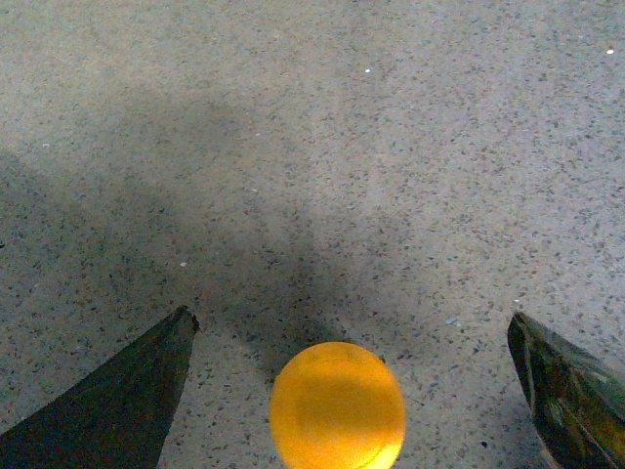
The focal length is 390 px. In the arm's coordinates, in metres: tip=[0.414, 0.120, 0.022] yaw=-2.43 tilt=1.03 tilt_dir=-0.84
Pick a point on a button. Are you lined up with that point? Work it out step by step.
Button: at (337, 406)
Spot straight below the gripper: (342, 336)
Offset right in the image ~ -0.002 m
Offset up in the image ~ -0.019 m
Image right, in the arm's axes = (cos(yaw), sin(yaw)) = (cos(-2.43), sin(-2.43)) = (-0.757, -0.653)
Image up, in the arm's axes = (-sin(yaw), cos(yaw)) = (0.653, -0.757)
Move = offset right * image right + offset up * image up = -0.002 * (-0.757, -0.653) + (-0.019) * (0.653, -0.757) = (-0.011, 0.016) m
Goal = tip + move = (0.414, 0.120) + (-0.011, 0.016) = (0.403, 0.136) m
Length of the move = sqrt((-0.011)**2 + 0.016**2) = 0.019 m
Lined up (within 0.02 m)? 0.019 < 0.02, so yes
